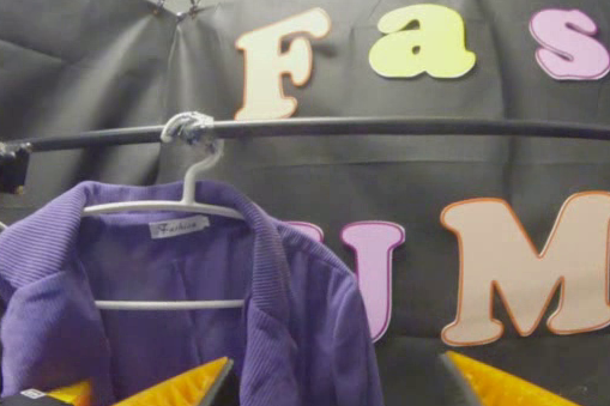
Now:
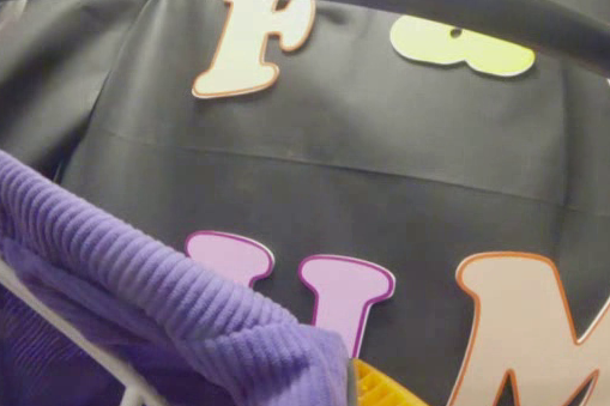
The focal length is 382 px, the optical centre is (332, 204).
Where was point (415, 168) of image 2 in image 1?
[403, 155]
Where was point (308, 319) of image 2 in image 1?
[354, 267]
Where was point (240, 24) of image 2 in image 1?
[256, 68]
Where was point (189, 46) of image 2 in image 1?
[219, 90]
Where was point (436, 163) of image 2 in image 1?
[416, 150]
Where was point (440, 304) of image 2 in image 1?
[438, 244]
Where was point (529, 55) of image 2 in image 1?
[471, 57]
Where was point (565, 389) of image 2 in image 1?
[541, 294]
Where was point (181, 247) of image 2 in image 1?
hidden
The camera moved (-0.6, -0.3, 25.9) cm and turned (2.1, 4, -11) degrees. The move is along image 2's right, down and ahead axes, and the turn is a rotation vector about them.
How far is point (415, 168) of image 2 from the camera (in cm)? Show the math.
Same point in image 1: (403, 155)
Lens distortion: too large to triangulate
Depth ≈ 49.5 cm
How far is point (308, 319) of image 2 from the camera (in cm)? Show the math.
Same point in image 1: (354, 267)
Lens distortion: too large to triangulate
Depth ≈ 47.1 cm
